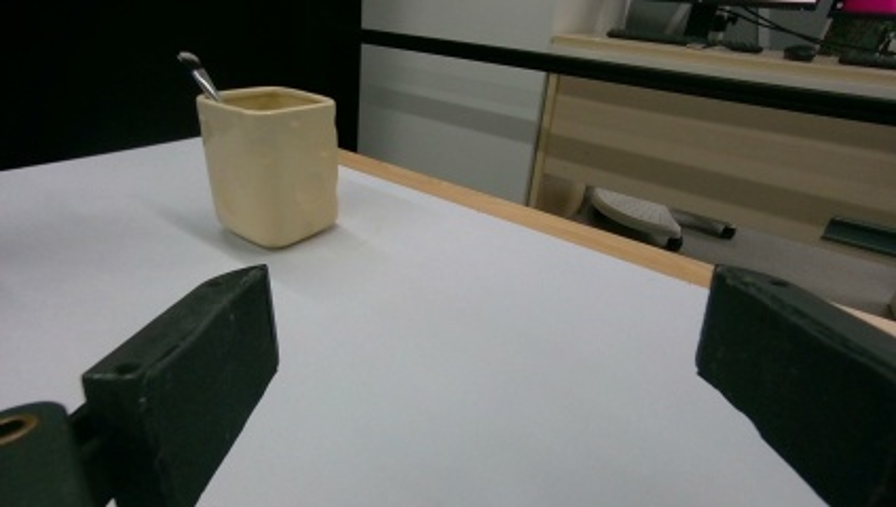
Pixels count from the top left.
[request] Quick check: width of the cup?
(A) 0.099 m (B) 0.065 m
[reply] (A)
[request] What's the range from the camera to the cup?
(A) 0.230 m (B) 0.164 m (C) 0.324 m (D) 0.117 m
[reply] (C)
